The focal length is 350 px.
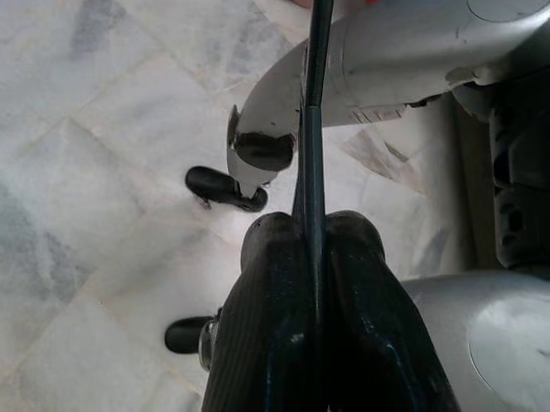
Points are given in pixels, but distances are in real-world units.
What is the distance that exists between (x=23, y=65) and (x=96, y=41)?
0.15 metres

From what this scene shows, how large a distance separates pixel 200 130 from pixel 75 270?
38.8 centimetres

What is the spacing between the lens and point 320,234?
0.08 metres

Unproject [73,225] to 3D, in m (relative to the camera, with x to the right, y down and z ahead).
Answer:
(-0.392, 0.038, 0.659)

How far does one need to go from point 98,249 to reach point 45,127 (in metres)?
0.26

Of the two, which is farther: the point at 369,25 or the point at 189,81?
the point at 189,81

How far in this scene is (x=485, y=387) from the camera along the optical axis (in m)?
0.17

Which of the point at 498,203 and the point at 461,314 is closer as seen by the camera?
the point at 461,314

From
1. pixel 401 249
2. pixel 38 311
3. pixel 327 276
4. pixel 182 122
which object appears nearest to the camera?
pixel 327 276

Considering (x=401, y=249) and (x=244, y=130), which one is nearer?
(x=244, y=130)

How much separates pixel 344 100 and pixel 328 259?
10.16 inches

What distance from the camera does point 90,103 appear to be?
0.72 metres

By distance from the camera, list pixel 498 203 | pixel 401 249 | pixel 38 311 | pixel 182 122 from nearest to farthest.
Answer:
pixel 498 203
pixel 38 311
pixel 182 122
pixel 401 249

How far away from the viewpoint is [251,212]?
78.8 centimetres

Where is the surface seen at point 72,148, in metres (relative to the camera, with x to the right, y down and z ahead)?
(-0.411, -0.113, 0.687)

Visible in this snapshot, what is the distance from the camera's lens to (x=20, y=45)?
69.7 centimetres

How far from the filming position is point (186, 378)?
0.67 m

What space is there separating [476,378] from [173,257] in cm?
62.0

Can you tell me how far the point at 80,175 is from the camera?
0.68m

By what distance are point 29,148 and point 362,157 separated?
77.2cm

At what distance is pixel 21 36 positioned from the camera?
2.304ft

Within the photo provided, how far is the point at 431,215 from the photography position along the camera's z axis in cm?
102.7

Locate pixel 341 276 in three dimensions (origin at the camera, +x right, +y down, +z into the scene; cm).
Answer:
(1.2, 1.3, 6.6)
